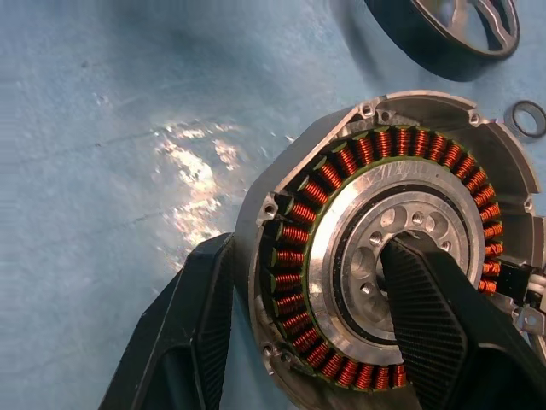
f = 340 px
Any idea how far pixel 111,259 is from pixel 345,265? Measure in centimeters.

Approximately 7.4 cm.

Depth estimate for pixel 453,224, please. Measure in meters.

Roughly 0.104 m.

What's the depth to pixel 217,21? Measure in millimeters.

Close to 141 mm.

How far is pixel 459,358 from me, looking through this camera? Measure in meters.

0.061 m, roughly.

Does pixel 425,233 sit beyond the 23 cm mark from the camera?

no

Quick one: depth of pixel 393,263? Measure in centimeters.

The camera is 9.2 cm from pixel 393,263.

